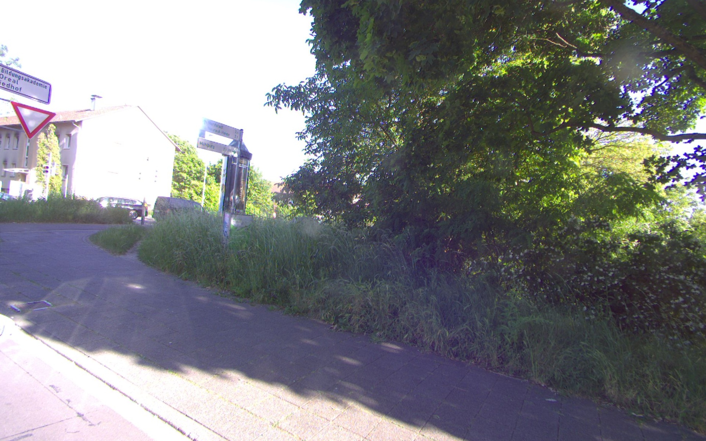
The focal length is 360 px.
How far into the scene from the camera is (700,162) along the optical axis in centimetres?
634

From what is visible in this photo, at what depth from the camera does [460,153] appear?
20.6 feet

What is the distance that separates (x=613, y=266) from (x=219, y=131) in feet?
26.8

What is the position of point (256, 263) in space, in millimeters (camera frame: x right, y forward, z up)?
(-1948, 7167, -631)

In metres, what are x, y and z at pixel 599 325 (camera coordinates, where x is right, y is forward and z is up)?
(3.53, 5.22, -1.32)

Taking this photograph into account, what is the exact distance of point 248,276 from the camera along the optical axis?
21.5ft

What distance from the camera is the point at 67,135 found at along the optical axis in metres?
33.2

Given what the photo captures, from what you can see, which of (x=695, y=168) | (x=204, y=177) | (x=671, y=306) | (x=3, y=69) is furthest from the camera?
(x=204, y=177)

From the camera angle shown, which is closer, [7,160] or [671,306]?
[671,306]

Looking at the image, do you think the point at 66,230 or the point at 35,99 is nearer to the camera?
the point at 35,99

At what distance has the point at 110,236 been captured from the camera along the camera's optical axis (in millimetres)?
9760

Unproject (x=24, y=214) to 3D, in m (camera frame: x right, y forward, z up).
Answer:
(-10.97, 12.07, 0.50)

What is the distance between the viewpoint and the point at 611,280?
5.76 meters

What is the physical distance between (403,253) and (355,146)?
107 inches

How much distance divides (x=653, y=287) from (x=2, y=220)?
55.6 feet

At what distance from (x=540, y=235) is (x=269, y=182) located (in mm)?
42298

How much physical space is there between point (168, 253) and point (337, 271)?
3842mm

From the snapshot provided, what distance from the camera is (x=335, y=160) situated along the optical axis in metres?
9.91

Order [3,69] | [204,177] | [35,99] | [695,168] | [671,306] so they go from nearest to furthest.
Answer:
[671,306] < [695,168] < [3,69] < [35,99] < [204,177]

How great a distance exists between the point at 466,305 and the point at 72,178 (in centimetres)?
3858

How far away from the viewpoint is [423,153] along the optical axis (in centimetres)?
760

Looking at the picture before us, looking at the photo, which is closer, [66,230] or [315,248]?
[315,248]

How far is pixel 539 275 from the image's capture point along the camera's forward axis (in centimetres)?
660
